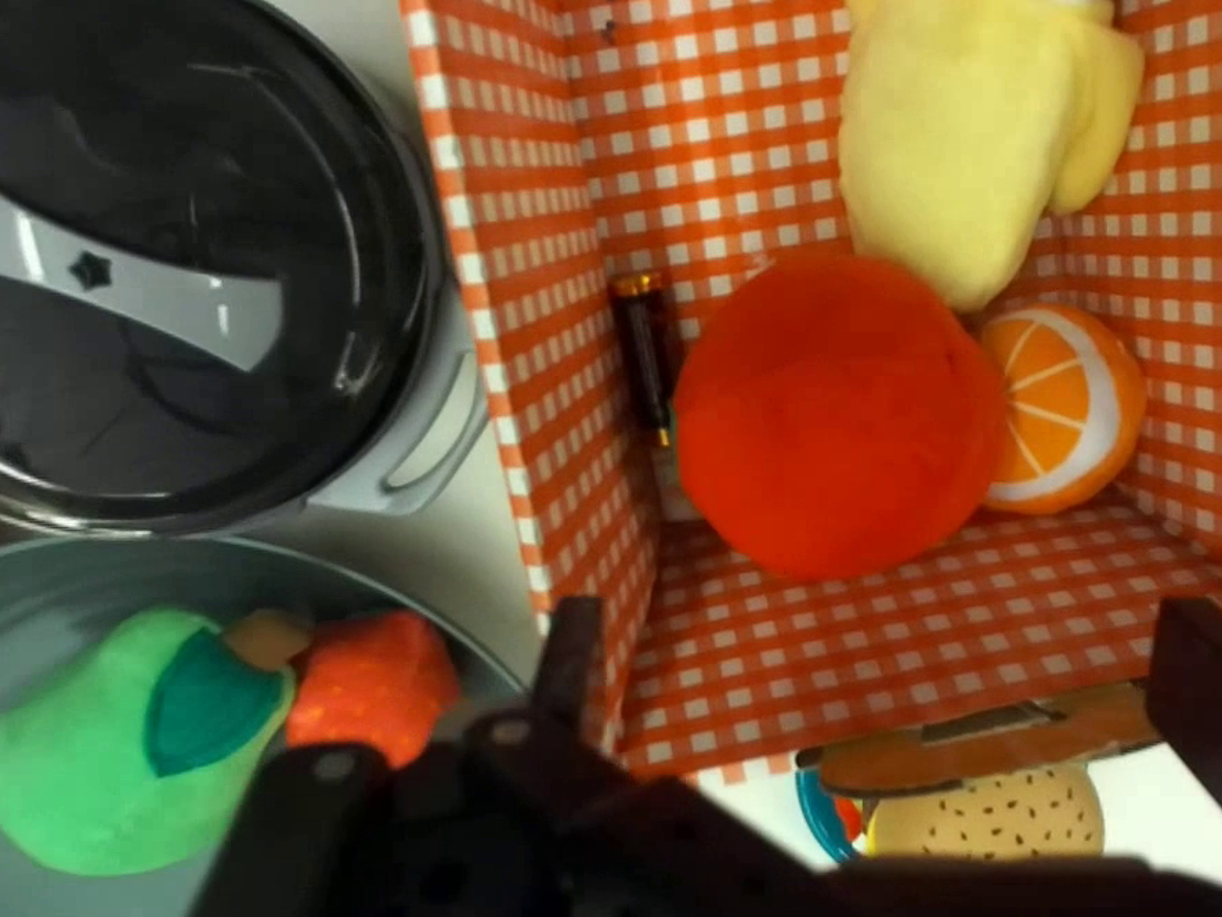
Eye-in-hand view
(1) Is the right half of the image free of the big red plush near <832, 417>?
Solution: No
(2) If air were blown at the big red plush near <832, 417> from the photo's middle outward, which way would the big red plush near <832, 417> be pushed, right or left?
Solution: Right
